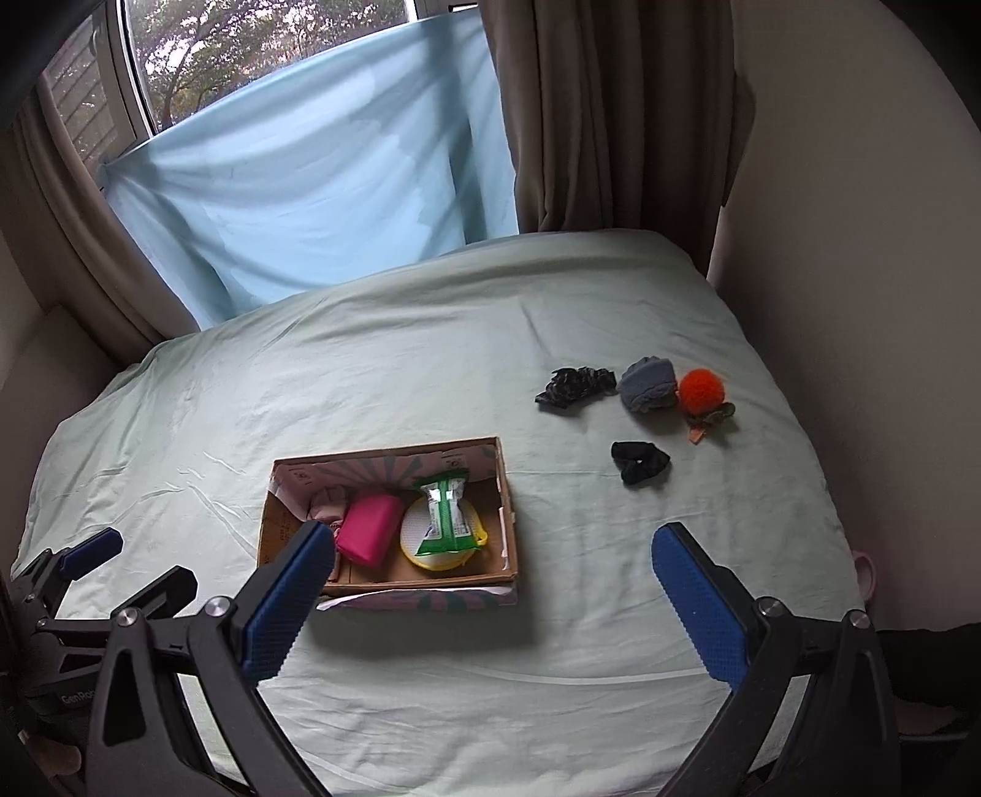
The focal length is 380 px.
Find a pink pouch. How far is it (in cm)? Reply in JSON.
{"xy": [368, 528], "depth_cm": 44.0}
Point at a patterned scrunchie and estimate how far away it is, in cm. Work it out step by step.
Location: (574, 384)
Endpoints: (535, 397), (613, 372)
Size in pixels = √((613 - 535)² + (397 - 372)²) = 82 px
Real size ≈ 12.4 cm
Depth = focal length × real size / size in pixels = 380 × 12.4 / 82 = 57.5 cm
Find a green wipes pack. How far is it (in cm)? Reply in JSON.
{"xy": [445, 509], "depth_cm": 42.1}
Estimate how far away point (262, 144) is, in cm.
64.3
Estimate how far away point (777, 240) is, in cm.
55.1
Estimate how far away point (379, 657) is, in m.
0.377
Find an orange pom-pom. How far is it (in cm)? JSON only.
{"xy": [702, 393], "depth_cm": 46.1}
